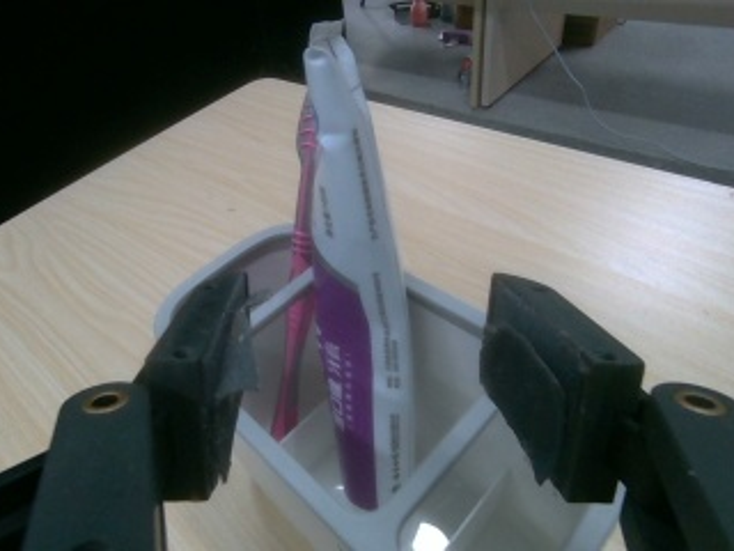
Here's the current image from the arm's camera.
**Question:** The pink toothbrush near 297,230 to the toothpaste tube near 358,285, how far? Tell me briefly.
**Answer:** About 4.6 centimeters apart.

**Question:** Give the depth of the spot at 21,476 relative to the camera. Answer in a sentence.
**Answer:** The spot at 21,476 sits about 5.9 centimeters away.

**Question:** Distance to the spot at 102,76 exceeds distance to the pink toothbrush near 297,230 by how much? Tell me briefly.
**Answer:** Approximately 33.1 centimeters.

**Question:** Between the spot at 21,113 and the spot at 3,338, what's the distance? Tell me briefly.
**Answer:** About 27.4 centimeters apart.

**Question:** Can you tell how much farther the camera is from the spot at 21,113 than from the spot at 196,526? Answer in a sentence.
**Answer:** The spot at 21,113 is 24.8 centimeters farther back.

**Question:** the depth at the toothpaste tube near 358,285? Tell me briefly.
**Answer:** About 15.7 centimeters from the camera.

